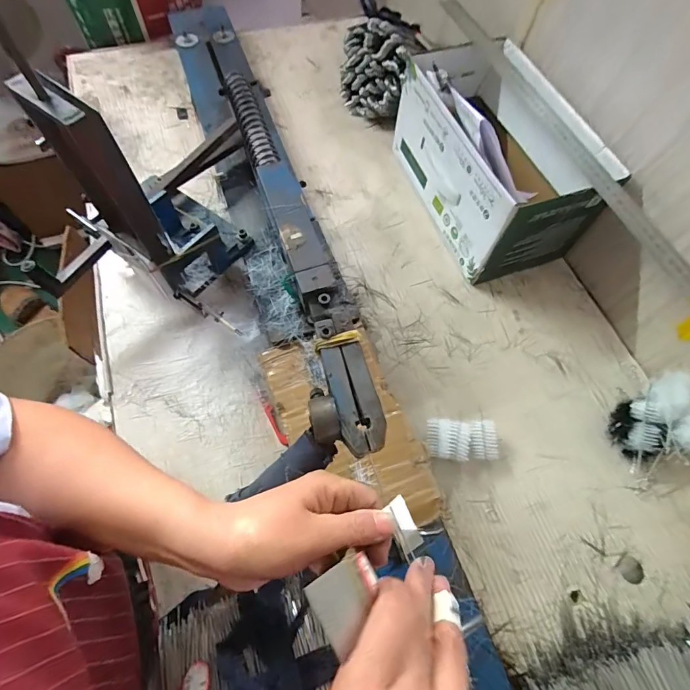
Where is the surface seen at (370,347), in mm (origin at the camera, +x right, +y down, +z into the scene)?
(28, 3, 439)

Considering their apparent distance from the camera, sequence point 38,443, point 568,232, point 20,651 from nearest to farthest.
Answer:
1. point 20,651
2. point 38,443
3. point 568,232

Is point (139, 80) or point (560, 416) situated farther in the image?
point (139, 80)

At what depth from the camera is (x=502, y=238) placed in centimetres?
45.0

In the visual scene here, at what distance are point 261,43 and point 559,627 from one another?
960mm

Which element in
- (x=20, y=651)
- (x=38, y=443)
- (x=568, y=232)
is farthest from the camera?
(x=568, y=232)

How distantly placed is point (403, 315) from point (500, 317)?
0.125 metres

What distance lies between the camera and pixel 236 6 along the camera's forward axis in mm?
967

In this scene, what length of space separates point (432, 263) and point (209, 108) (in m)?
0.439

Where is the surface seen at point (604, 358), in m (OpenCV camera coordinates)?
(0.319, 0.017, 0.494)

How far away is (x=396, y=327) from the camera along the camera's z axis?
50.1 centimetres

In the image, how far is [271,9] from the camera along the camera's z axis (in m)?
1.009

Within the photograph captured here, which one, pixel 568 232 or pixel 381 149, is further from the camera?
pixel 381 149

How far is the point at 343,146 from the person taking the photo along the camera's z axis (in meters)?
0.640

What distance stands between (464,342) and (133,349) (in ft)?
1.300

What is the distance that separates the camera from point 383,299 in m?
0.518

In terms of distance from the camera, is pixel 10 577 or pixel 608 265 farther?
pixel 608 265

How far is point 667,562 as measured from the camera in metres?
0.400

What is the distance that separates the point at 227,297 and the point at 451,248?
0.304 m

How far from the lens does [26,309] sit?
1.198 meters

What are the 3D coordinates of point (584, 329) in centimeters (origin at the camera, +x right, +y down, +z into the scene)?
(30.5, -2.0, 51.2)

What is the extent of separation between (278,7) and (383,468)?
45.86 inches

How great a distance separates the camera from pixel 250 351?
1.538 feet
